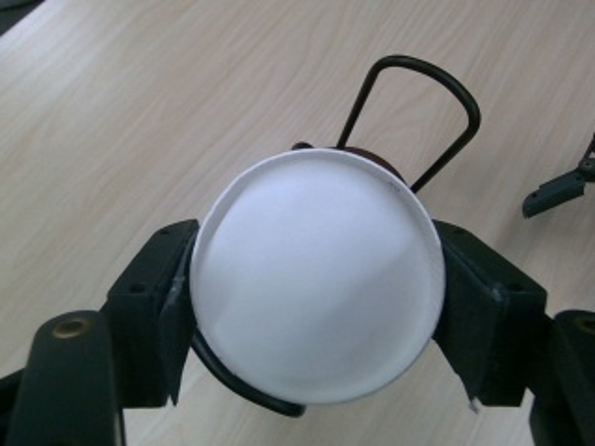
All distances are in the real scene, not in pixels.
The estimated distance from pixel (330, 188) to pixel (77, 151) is 31.2 cm.
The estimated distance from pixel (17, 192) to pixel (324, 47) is 29.7 cm.
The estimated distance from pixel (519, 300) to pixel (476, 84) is 36.6 cm.
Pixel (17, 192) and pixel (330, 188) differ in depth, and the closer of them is pixel (330, 188).
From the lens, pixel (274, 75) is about 36.6 cm away.
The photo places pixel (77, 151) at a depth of 32.4 cm.
